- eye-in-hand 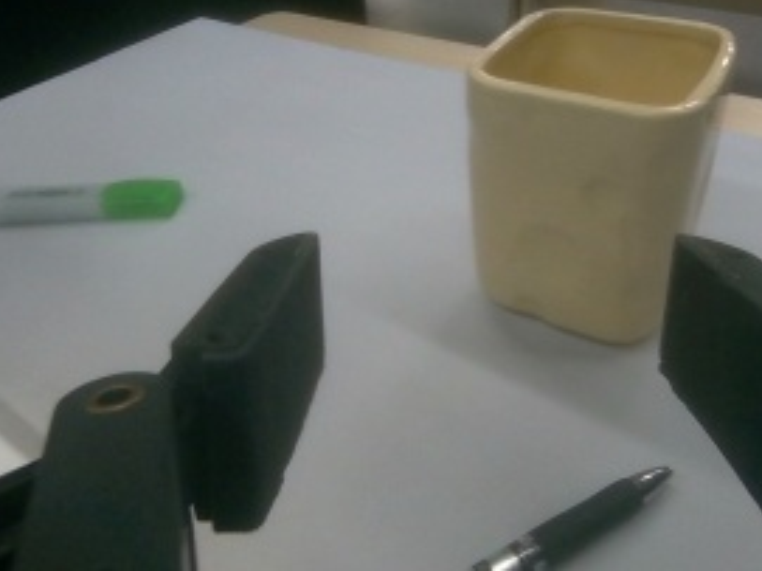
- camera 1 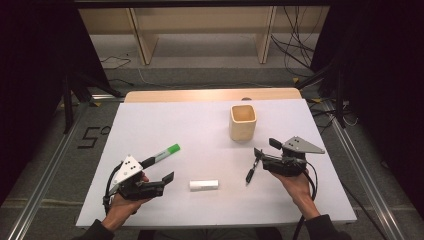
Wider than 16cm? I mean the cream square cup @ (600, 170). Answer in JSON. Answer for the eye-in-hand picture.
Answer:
{"result": false}
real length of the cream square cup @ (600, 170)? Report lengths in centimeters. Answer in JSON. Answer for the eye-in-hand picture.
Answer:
{"result_cm": 13.2}
